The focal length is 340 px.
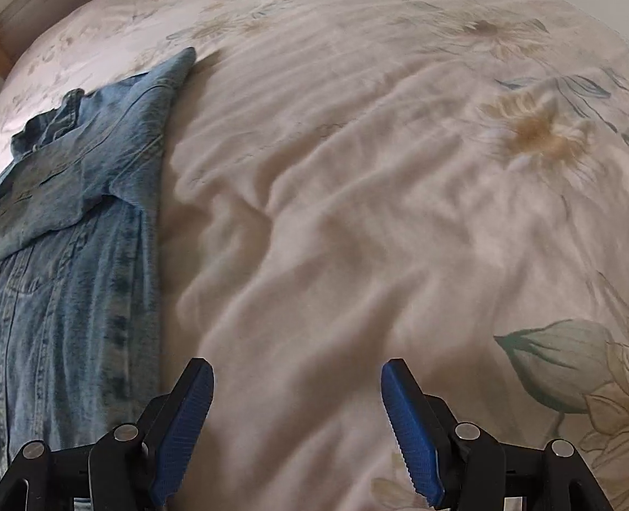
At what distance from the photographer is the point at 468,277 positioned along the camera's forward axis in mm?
147

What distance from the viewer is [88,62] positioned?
25.11 inches

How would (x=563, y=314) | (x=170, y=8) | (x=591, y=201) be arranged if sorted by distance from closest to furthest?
(x=563, y=314)
(x=591, y=201)
(x=170, y=8)

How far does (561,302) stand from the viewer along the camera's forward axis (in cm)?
12.6

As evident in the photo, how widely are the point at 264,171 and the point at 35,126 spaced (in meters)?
0.539

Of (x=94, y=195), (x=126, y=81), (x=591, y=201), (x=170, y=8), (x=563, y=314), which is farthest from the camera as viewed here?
(x=170, y=8)

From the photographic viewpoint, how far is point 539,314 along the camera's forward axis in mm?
128

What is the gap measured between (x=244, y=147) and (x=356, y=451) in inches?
7.68

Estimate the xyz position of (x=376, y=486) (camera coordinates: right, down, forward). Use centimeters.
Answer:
(2.6, 9.3, 11.4)

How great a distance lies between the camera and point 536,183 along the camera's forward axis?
0.159 m

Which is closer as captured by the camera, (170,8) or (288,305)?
(288,305)

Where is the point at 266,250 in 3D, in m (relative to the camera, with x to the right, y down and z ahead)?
(-0.025, -0.003, 0.179)

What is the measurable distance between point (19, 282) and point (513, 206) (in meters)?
0.375

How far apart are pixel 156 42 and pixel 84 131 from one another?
27.1 cm

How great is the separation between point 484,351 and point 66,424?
223 millimetres

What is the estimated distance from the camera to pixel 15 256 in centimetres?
24.7

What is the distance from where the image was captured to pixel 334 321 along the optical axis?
151mm

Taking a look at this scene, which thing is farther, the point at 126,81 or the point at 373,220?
the point at 126,81

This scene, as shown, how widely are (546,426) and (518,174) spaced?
132mm

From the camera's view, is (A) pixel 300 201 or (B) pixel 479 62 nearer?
(A) pixel 300 201

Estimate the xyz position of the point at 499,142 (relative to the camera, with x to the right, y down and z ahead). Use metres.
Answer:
(0.113, -0.070, 0.180)

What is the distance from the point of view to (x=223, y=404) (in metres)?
0.139

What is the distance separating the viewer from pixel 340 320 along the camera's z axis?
0.494 ft
